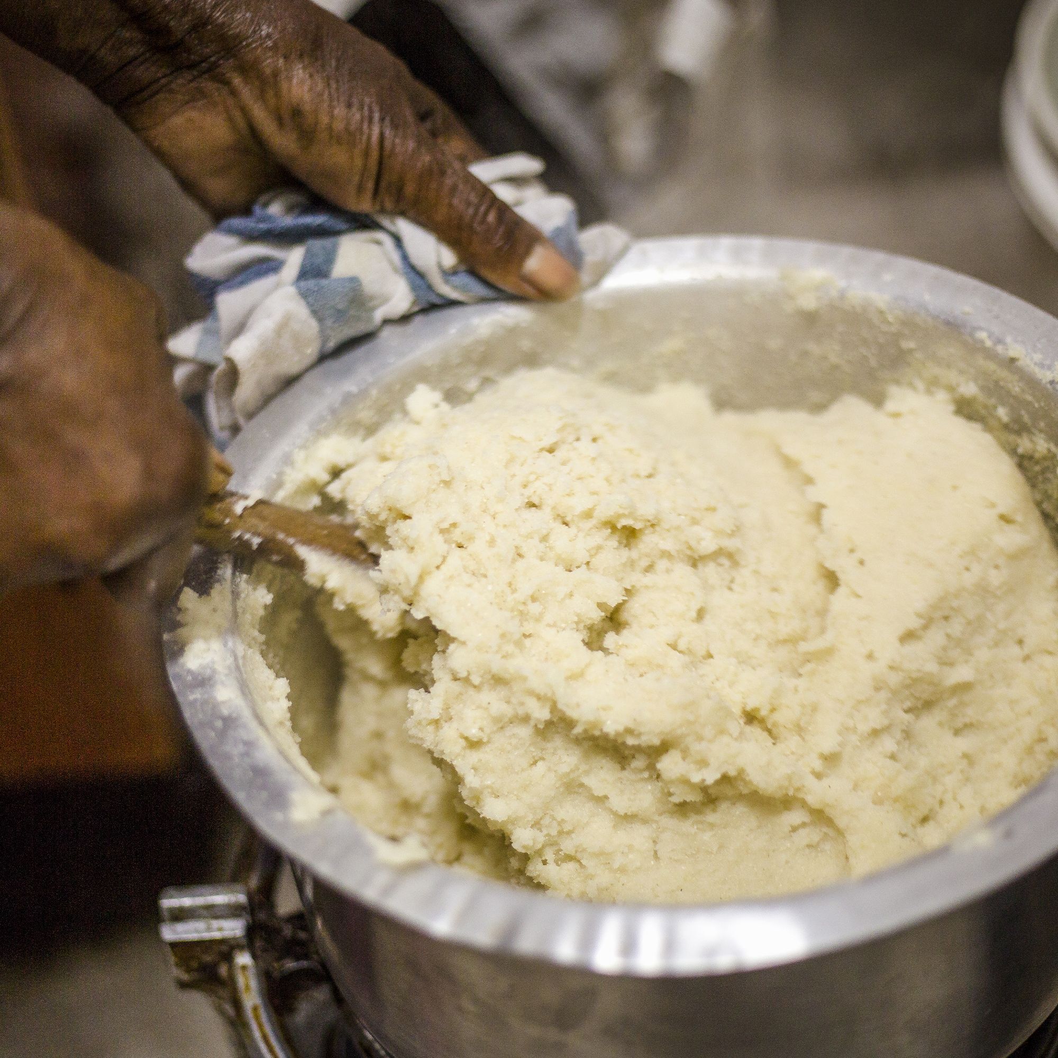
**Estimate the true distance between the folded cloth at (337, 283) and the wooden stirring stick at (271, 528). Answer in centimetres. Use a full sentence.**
The distance of the folded cloth at (337, 283) from the wooden stirring stick at (271, 528) is about 10.3cm.

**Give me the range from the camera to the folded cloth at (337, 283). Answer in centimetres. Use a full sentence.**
The depth of the folded cloth at (337, 283) is 53.8cm.

